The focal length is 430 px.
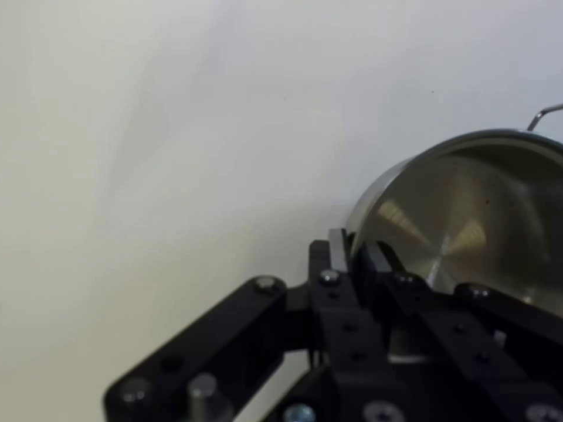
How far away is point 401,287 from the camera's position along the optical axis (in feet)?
0.416

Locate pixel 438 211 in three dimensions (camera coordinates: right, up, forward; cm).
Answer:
(7.1, 0.0, 19.8)

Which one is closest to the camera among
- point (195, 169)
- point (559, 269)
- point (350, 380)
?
point (350, 380)

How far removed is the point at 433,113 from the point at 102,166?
182mm

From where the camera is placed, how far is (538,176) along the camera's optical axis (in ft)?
0.599

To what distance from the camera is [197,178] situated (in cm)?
23.6

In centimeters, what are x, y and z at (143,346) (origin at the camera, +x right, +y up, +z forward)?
(-7.8, -7.7, 24.1)

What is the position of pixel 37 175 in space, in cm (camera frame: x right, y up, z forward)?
(-14.1, 2.0, 24.4)

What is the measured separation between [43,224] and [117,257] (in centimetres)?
4.8

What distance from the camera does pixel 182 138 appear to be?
9.29 inches

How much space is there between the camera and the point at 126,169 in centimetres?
23.9

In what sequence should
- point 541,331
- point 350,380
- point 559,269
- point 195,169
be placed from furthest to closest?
point 195,169, point 559,269, point 541,331, point 350,380

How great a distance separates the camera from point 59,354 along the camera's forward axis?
0.806 ft

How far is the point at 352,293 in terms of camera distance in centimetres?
12.1

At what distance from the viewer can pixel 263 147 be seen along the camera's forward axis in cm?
23.2

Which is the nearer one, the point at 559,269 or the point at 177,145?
the point at 559,269

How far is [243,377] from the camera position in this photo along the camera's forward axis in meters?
0.103

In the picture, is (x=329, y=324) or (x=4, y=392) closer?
(x=329, y=324)

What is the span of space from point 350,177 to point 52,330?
7.53 inches

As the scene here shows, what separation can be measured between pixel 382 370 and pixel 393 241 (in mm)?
119

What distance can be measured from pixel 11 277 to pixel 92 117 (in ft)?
0.346

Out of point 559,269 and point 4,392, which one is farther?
point 4,392

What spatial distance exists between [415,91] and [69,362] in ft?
0.801
